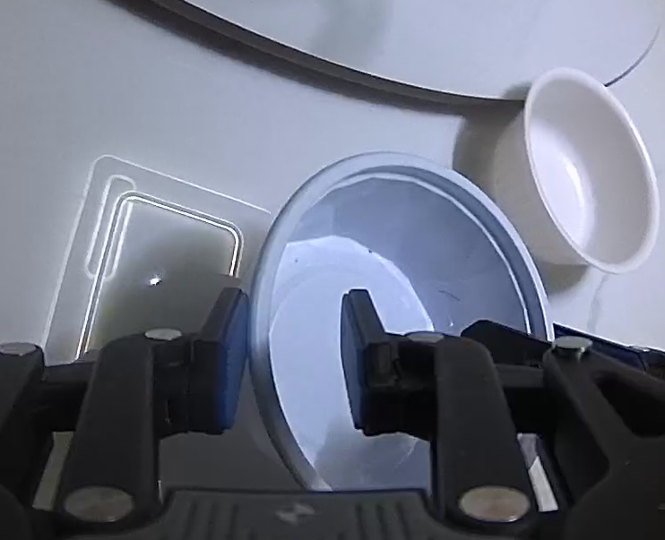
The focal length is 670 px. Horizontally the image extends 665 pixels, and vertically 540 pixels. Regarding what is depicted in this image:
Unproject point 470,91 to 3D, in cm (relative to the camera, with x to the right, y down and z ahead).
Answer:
(7.5, -9.3, 34.6)

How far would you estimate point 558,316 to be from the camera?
376mm

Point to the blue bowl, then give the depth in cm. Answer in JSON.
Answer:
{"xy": [398, 250], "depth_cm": 23.0}

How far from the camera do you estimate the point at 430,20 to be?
34.4 centimetres

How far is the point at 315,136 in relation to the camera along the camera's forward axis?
313 millimetres

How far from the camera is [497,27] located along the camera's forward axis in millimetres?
374

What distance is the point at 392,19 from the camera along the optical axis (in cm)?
32.9

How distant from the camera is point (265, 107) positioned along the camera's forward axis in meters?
0.302

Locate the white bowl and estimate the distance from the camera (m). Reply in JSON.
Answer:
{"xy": [590, 170], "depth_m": 0.402}

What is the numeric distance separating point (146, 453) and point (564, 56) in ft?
1.321

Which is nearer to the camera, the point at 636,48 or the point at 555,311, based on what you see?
the point at 555,311

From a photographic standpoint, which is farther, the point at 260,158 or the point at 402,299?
the point at 260,158

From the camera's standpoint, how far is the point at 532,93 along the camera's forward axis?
334mm

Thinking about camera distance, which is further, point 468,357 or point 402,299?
point 402,299

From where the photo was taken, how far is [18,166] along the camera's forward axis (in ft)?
0.785

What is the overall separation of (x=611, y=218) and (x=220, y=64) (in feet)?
0.826

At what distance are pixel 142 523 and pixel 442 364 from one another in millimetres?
58

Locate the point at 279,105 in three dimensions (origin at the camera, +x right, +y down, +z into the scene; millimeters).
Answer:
(-25, -76, 306)

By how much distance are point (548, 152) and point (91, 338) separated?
286 mm
